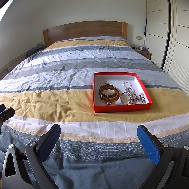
Estimate how far from the lens the red box at 121,108 is.
=> Around 27.1 cm.
Can you tell if the wooden headboard at 84,30 is closer to the camera than the point at 109,121?
=> Nope
Give me the depth of the bed at 53,100.
=> The camera is 33.7 cm from the bed at 53,100.
What's farther from the viewpoint: the point at 102,101 or the point at 123,51?
=> The point at 123,51 is the more distant one.
Is the point at 100,104 set back farther from the camera than the point at 117,51?
=> Nope
Judging from the image, how far is the point at 100,104 from the point at 102,101?
=> The distance is about 1.6 cm.
